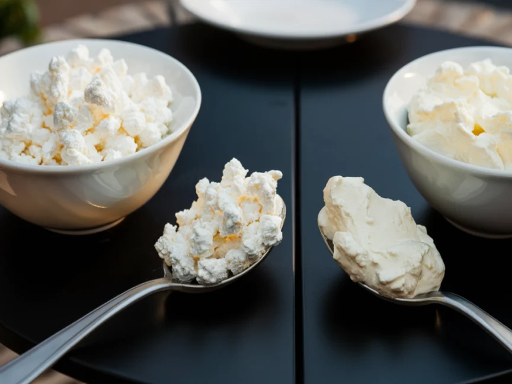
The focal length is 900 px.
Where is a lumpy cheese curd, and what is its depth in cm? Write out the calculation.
Location: (224, 226)
Endpoints: (172, 274), (281, 174)
Span in the image = √((281 - 172)² + (274 - 174)²) = 148 px
Physical span ≈ 6.7 cm
Distance from the camera = focal length × physical span / span in the image = 900 × 6.7 / 148 = 40.7 cm
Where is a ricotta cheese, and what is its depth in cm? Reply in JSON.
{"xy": [501, 118], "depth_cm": 42.3}
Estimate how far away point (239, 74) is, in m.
0.60
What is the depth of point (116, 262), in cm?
43.6
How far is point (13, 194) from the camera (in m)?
0.42
